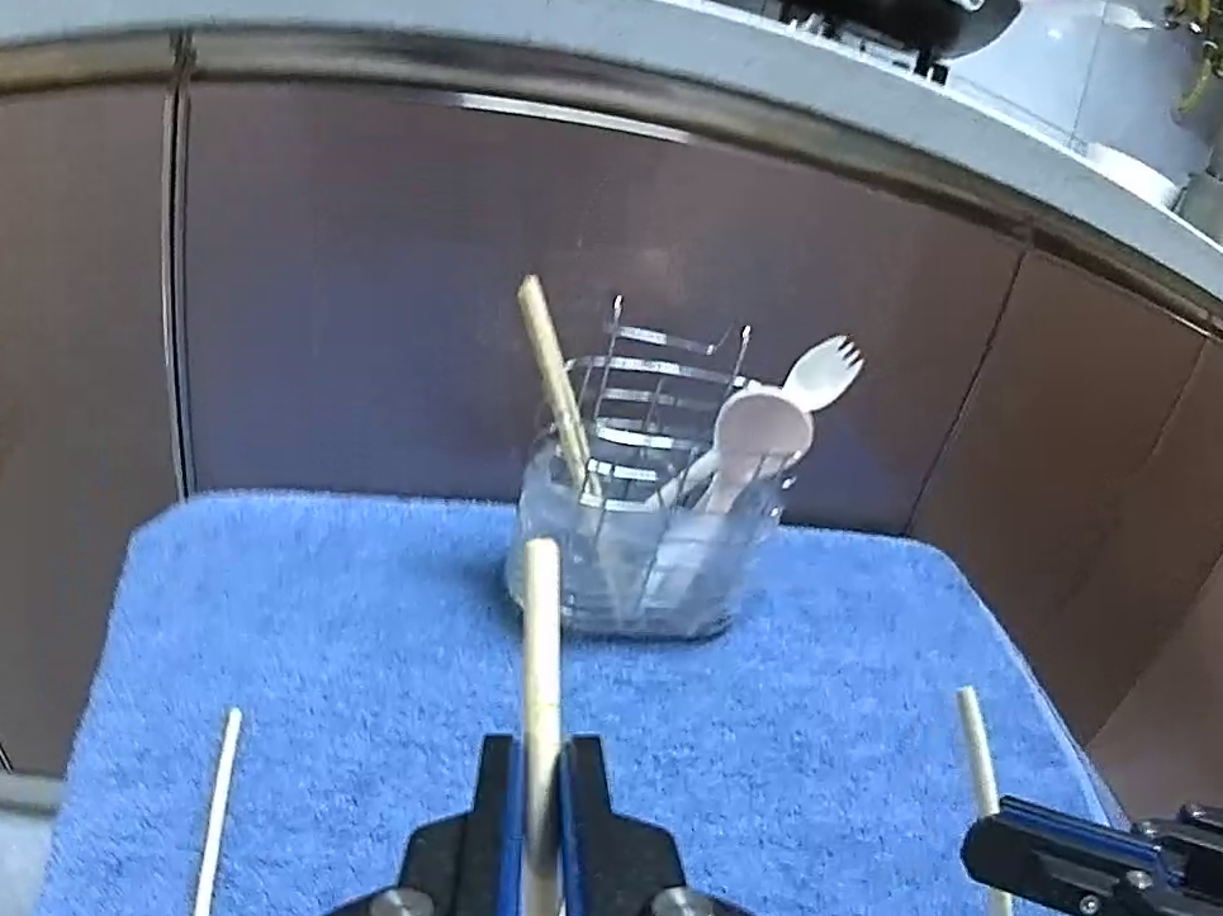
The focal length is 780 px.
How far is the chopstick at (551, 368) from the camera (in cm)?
39.2
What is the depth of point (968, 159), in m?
0.401
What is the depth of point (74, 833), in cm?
28.1
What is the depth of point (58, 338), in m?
0.407
